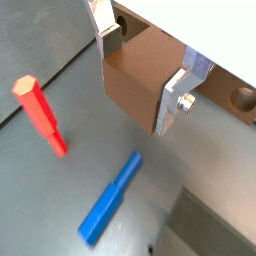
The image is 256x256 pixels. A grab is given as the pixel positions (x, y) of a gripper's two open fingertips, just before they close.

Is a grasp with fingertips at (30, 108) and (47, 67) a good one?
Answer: No

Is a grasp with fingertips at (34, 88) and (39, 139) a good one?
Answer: Yes

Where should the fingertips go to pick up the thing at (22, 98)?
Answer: [[20, 125], [56, 97]]

